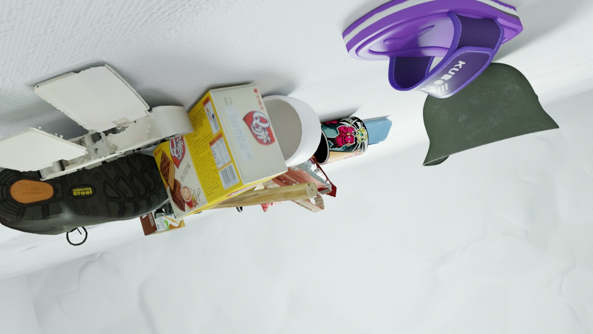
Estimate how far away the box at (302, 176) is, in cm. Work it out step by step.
Edge pixels: (259, 186), (336, 188)
True span ≈ 14.0 cm
Apparent span = √((336 - 259)² + (188 - 186)²) = 77 px
Focal length ≈ 430 px
Distance from the camera = focal length · true span / apparent span = 430 · 14.0 / 77 = 78.2 cm
